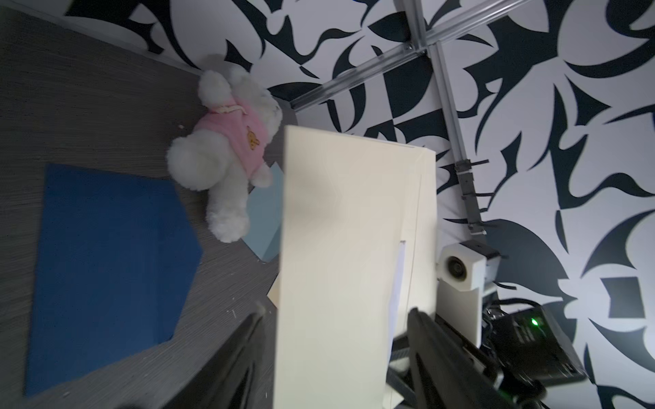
In order to align with the paper near [121, 252], should the arm translate left or right? I'd say left.
Along the approach axis only, how far from the fingertips to the paper near [121, 252] (mm)? That'd be 173 millimetres.
